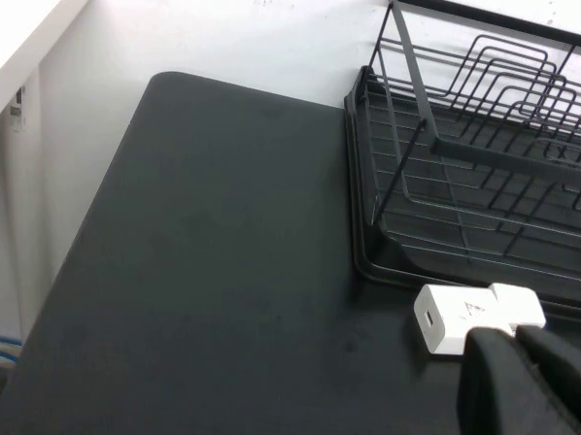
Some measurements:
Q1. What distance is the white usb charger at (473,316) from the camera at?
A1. 17.4 inches

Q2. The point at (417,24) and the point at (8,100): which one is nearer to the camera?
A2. the point at (8,100)

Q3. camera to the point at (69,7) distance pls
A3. 24.9 inches

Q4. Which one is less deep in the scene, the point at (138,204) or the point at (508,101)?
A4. the point at (138,204)

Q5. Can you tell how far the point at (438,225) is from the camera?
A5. 21.7 inches

